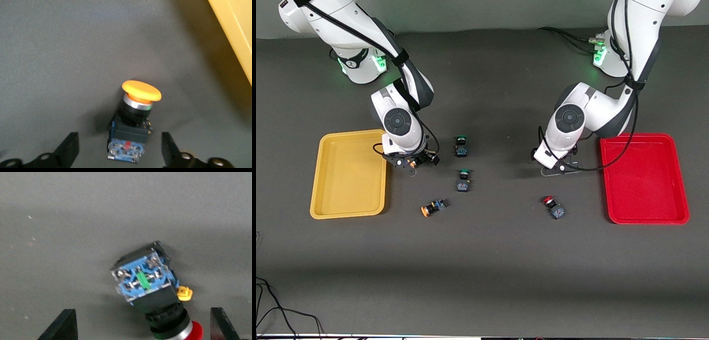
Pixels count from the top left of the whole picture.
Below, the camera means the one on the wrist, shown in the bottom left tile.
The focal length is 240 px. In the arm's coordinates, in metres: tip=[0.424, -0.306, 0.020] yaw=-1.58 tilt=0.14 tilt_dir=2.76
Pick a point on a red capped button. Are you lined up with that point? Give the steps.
Red capped button: at (154, 303)
Going straight down, the gripper lands at: (144, 323)
Gap right in the image ≈ 0.008 m
Gap up in the image ≈ 0.017 m
Image right, in the arm's axes = (cos(yaw), sin(yaw)) = (cos(-1.58), sin(-1.58)) = (-0.009, -1.000)
Image up, in the arm's axes = (-sin(yaw), cos(yaw)) = (1.000, -0.009)
Move = gap right · image right + gap up · image up = 0.008 · (-0.009, -1.000) + 0.017 · (1.000, -0.009) = (0.017, -0.008) m
New position = tip + move = (0.424, -0.306) + (0.017, -0.008) = (0.441, -0.314) m
Distance to move = √(0.017² + (-0.008)²) = 0.019 m
Lined up (within 0.02 m)? 0.019 < 0.02, so yes
